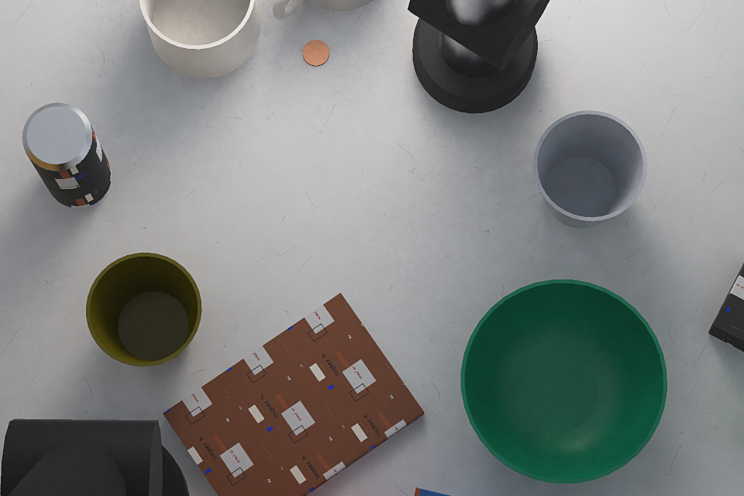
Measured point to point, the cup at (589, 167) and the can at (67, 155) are 0.43 m apart.
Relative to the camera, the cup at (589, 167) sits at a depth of 1.84 m.
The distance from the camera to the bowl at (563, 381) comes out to 1.80 m.
